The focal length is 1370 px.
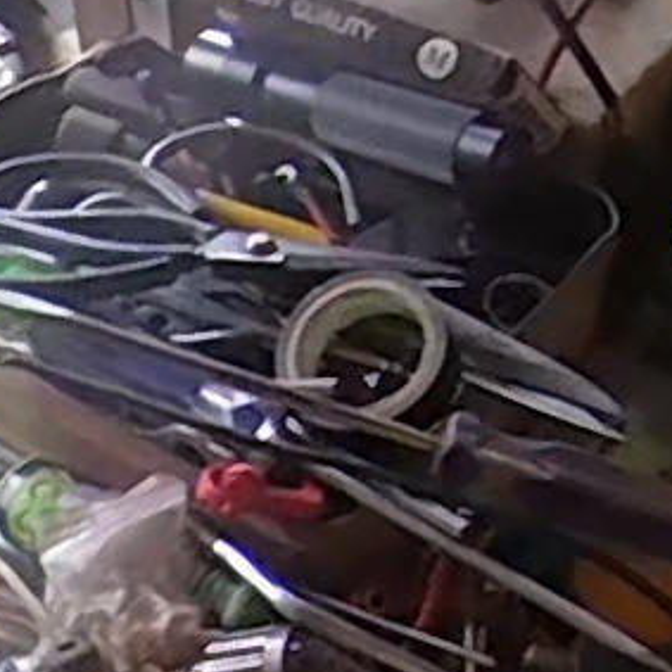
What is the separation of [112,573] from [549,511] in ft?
0.44

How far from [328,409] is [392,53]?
0.514 feet

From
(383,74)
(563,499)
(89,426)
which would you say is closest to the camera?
(563,499)

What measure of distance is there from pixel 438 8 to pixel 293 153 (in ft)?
0.36

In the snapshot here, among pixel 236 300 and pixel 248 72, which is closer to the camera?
pixel 236 300

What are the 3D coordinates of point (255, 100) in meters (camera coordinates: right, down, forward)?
(-0.032, -0.093, 0.553)

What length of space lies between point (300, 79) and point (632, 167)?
138mm

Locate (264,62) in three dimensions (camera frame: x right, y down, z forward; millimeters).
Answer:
(-28, -109, 556)

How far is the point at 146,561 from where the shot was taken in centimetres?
41.7

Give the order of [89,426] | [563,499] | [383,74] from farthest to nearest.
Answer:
[383,74], [89,426], [563,499]

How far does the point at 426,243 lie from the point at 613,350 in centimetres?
9.5

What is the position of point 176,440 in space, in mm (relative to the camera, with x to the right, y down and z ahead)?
(-50, 33, 433)

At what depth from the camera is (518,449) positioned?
41.9cm

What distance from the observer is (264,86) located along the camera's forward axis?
55.2cm

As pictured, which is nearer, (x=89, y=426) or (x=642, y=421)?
(x=89, y=426)

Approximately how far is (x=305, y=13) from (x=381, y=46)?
3.3 centimetres

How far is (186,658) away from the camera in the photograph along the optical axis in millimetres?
405

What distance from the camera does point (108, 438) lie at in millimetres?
451

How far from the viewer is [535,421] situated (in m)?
0.45

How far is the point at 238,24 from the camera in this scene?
0.56m

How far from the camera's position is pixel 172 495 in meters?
0.43

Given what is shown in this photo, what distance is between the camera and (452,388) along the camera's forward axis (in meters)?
0.46
